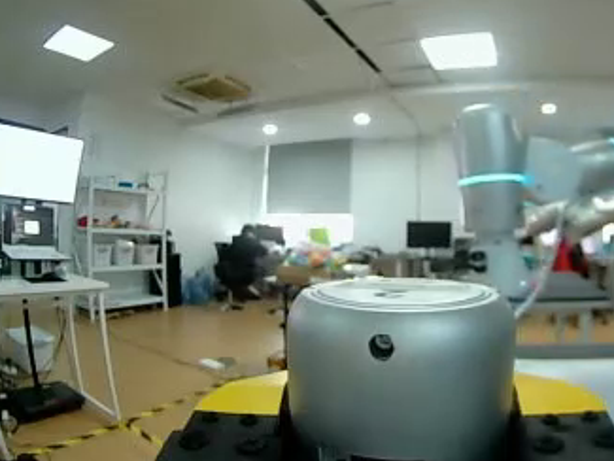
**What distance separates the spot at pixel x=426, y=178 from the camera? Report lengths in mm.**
about 4858 mm

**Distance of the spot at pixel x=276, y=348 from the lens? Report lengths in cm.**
about 347.9 cm

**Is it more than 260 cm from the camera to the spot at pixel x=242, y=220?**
yes

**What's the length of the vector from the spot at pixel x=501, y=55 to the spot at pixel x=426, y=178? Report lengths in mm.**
about 2055 mm

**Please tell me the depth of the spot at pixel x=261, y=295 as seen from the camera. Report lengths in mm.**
about 5526 mm

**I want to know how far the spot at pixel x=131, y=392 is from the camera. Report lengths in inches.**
about 88.1 in

